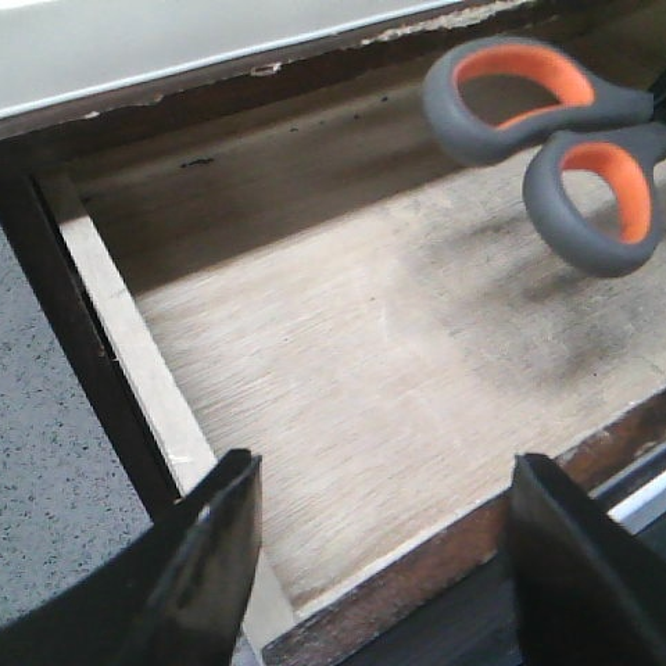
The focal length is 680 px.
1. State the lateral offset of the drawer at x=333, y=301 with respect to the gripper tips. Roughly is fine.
left by 2 cm
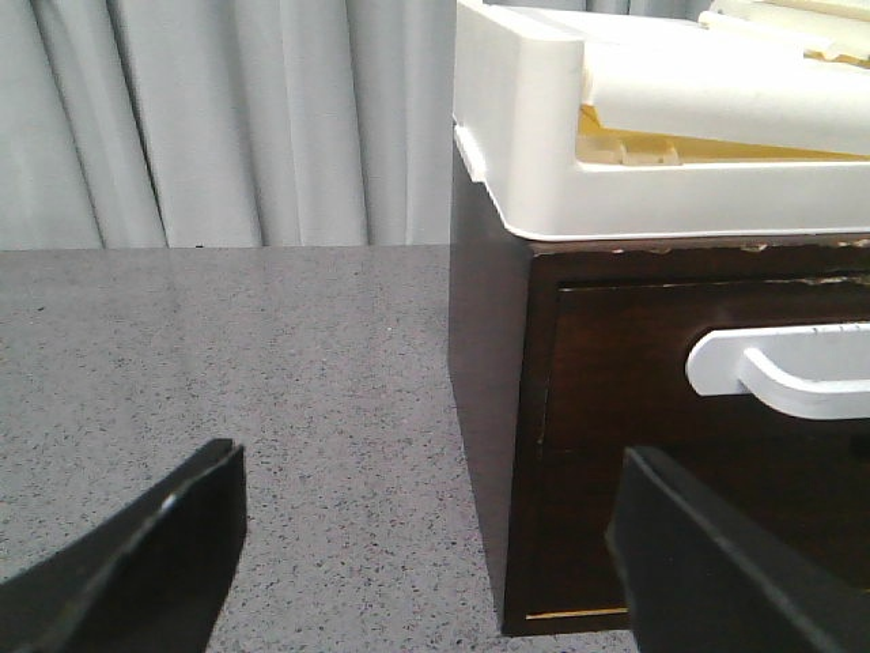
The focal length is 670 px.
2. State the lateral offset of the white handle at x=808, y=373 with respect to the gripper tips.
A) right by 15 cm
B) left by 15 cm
A) right by 15 cm
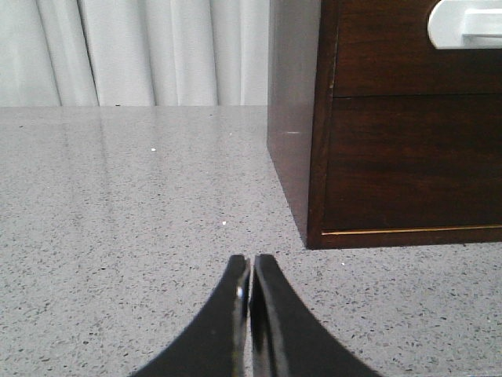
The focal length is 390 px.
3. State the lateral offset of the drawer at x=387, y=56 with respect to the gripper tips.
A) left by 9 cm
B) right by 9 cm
B) right by 9 cm
